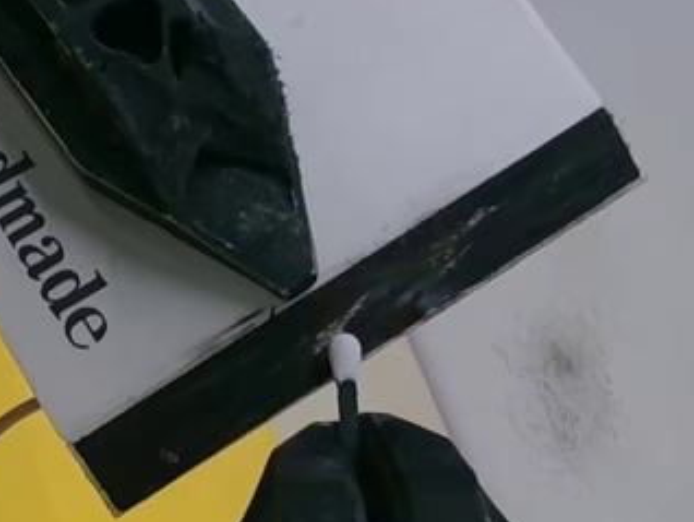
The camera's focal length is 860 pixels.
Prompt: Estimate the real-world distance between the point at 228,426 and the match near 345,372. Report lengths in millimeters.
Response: ~17 millimeters

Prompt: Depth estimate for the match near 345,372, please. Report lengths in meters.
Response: ~0.107 meters

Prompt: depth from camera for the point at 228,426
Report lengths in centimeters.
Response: ~10.8 centimeters

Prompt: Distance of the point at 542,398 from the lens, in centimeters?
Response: ~69.4 centimeters

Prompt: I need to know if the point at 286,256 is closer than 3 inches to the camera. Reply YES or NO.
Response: NO

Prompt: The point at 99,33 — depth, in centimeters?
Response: ~10.8 centimeters

